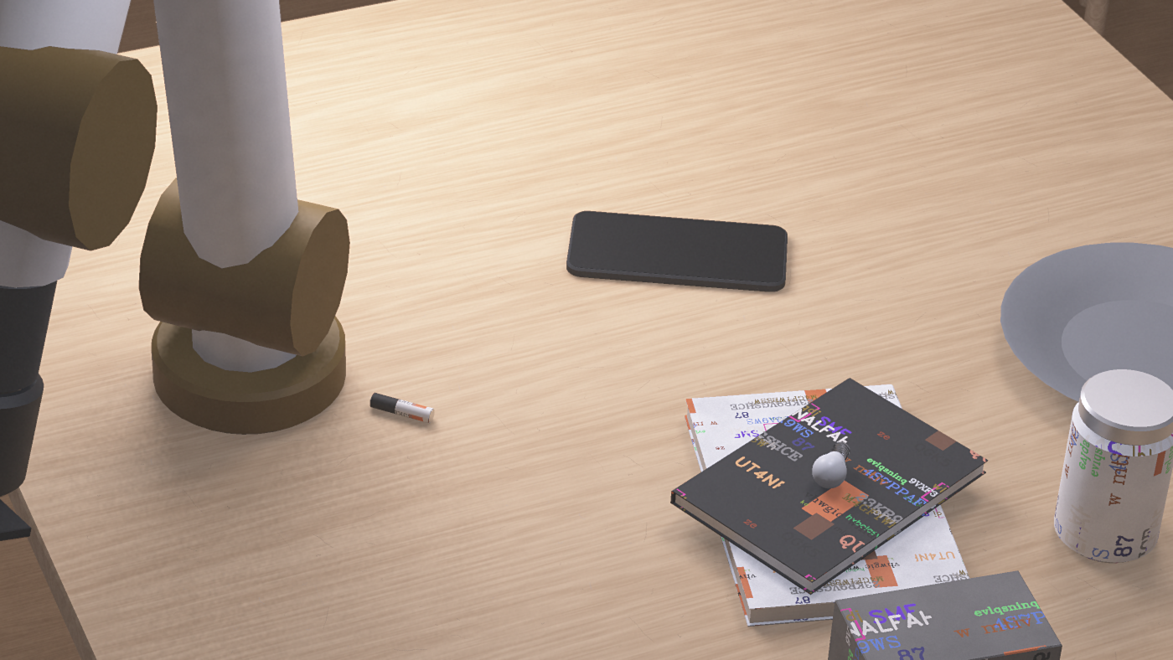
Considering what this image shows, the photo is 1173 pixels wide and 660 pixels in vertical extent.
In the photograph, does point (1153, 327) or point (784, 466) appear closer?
point (784, 466)

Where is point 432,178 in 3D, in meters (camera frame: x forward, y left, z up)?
(2.221, 0.117, 0.115)

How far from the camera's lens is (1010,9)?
8.067 ft

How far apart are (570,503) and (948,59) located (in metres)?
0.65

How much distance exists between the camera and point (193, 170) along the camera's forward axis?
1.86 meters

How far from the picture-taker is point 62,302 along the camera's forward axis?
207.6 centimetres

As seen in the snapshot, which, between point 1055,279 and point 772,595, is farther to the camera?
point 1055,279

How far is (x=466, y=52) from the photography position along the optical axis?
93.30 inches

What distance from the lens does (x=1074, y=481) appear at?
1868 millimetres

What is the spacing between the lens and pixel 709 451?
1.95 metres

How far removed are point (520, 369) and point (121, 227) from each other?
0.56 m

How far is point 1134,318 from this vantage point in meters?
2.10

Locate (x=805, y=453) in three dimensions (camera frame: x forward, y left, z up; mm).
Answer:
(1930, -145, -82)

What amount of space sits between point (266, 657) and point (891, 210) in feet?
2.19

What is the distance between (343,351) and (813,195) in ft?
1.40

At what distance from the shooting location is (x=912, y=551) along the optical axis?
187.2cm

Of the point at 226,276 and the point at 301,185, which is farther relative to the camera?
the point at 301,185
